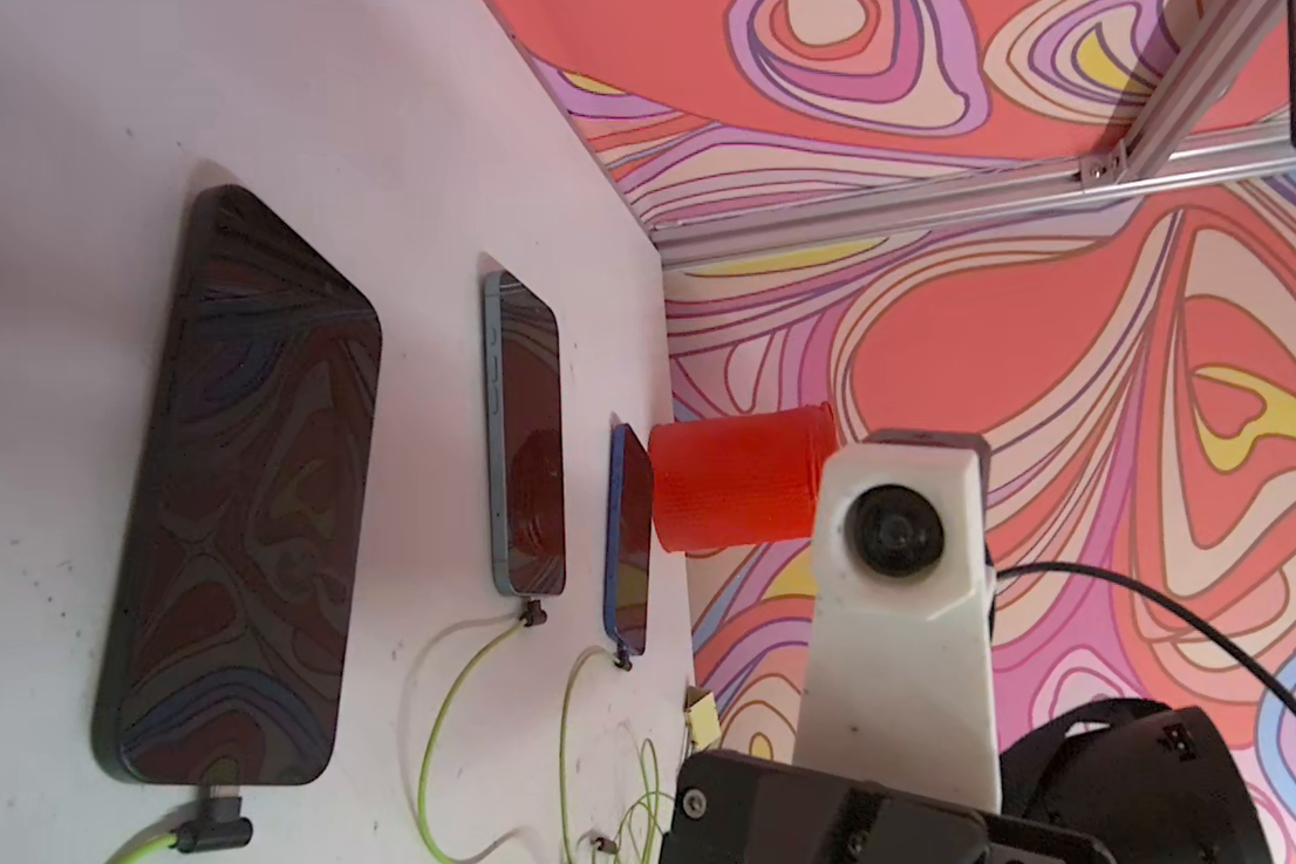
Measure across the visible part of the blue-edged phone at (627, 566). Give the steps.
Actual size: about 15.9 cm
Edge pixels: (624, 660), (632, 428)
Apparent size = sqrt((632 - 624)^2 + (660 - 428)^2) = 232 px
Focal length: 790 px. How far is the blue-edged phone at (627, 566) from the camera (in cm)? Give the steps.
Depth = focal length * actual size / apparent size = 790 * 15.9 / 232 = 54.1 cm
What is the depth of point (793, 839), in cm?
15.3
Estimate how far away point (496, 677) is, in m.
0.358
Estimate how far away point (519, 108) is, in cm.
44.1
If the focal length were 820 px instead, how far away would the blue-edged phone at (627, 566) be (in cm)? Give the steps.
Depth = focal length * actual size / apparent size = 820 * 15.9 / 232 = 56.2 cm
